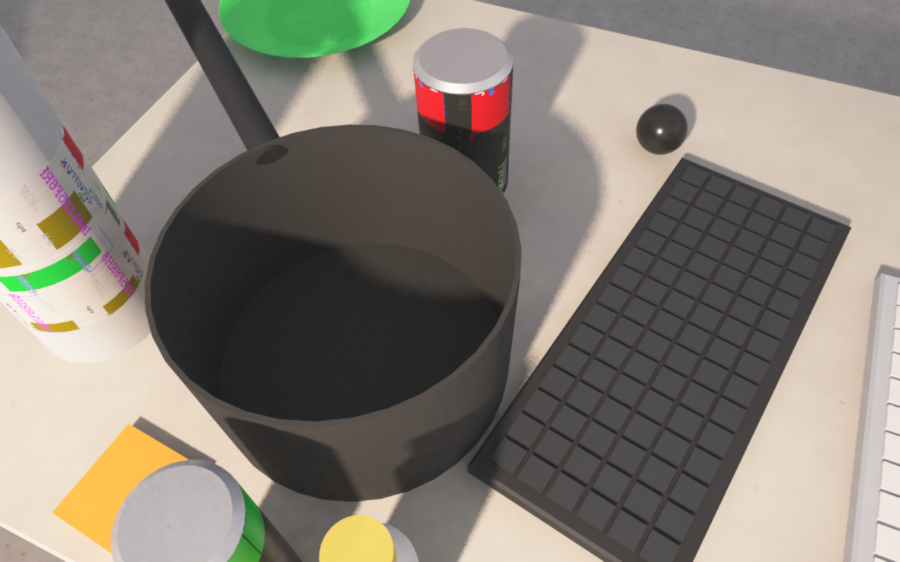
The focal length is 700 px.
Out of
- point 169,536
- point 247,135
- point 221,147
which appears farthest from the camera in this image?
point 221,147

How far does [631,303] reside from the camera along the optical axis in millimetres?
466

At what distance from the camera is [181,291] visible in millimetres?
408

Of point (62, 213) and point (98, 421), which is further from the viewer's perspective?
point (98, 421)

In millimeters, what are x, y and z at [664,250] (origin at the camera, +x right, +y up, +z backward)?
(150, 21, -490)

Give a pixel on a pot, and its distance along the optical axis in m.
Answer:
(336, 295), 0.494 m

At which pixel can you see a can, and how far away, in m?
[467, 96], 0.443 m

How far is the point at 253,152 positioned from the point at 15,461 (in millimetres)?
243

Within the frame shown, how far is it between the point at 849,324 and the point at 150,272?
44.0 centimetres

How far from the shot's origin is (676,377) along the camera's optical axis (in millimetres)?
433

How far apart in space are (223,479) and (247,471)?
0.484ft

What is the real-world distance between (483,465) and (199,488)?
0.176m

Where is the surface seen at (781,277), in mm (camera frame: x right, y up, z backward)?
(226, 2, -477)

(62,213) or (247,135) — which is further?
(247,135)

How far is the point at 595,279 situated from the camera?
498mm

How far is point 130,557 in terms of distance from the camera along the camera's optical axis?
26.8 cm

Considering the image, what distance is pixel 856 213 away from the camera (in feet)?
1.722

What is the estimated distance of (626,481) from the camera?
1.302 ft

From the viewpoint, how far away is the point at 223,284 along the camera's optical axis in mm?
457
